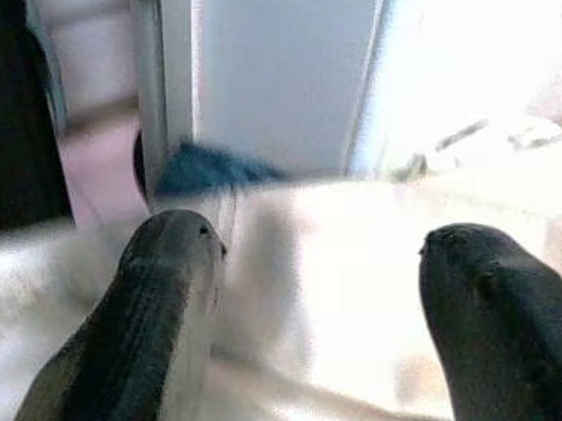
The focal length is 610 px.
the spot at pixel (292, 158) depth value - 0.274 m
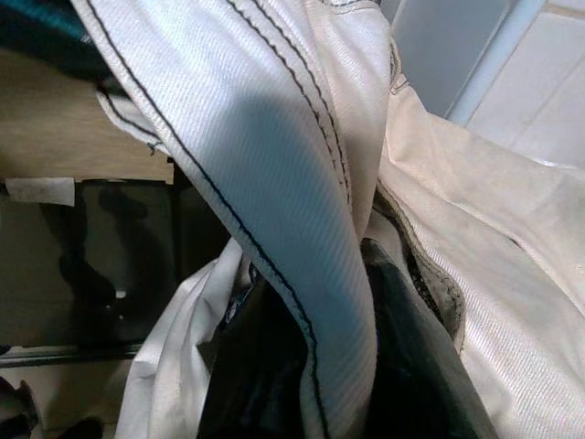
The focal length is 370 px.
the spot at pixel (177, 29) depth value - 0.061 m
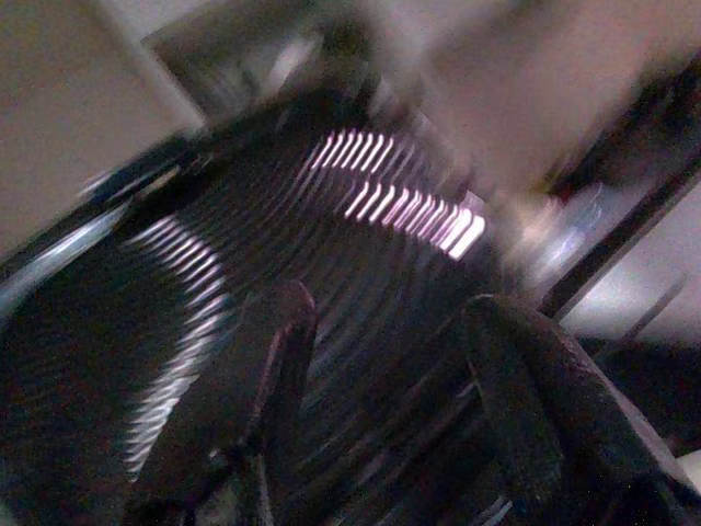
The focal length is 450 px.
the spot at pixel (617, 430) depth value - 0.060 m
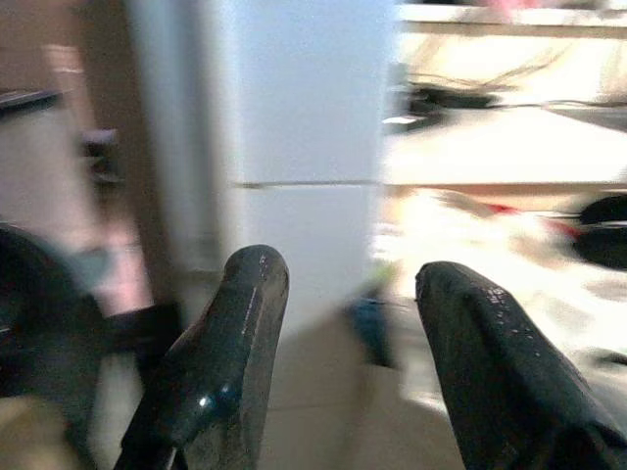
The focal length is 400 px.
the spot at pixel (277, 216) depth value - 0.329 m
